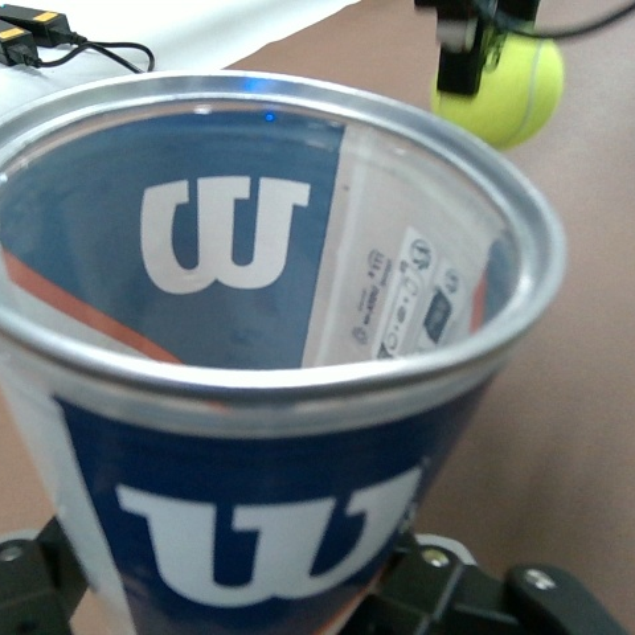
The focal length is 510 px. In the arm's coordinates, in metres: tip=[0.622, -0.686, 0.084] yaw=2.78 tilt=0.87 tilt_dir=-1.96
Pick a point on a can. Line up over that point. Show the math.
Can: pixel (240, 331)
Where the gripper would land: (245, 598)
Error right in the picture ≈ 0.001 m
Error up in the picture ≈ 0.040 m
Picture right, in the arm's axes = (cos(yaw), sin(yaw)) = (cos(2.78), sin(2.78)) = (-0.935, 0.354)
Picture up, in the arm's axes = (-sin(yaw), cos(yaw)) = (-0.354, -0.935)
Move = error right * picture right + error up * picture up = 0.001 * (-0.935, 0.354) + 0.040 * (-0.354, -0.935) = (-0.015, -0.037) m
New position = tip + move = (0.622, -0.686) + (-0.015, -0.037) = (0.607, -0.723) m
Length of the move = sqrt((-0.015)^2 + (-0.037)^2) = 0.040 m
Already lined up (within 0.02 m)? 0.040 >= 0.02, so no
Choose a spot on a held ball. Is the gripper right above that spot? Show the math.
Held ball: pixel (506, 87)
Where the gripper would land: (245, 598)
Error right in the picture ≈ 0.132 m
Error up in the picture ≈ 0.193 m
Picture right, in the arm's axes = (cos(yaw), sin(yaw)) = (cos(2.78), sin(2.78)) = (-0.935, 0.354)
Picture up, in the arm's axes = (-sin(yaw), cos(yaw)) = (-0.354, -0.935)
Move = error right * picture right + error up * picture up = 0.132 * (-0.935, 0.354) + 0.193 * (-0.354, -0.935) = (-0.192, -0.134) m
New position = tip + move = (0.622, -0.686) + (-0.192, -0.134) = (0.430, -0.820) m
Length of the move = sqrt((-0.192)^2 + (-0.134)^2) = 0.234 m
Lined up (within 0.02 m)? 0.234 >= 0.02, so no
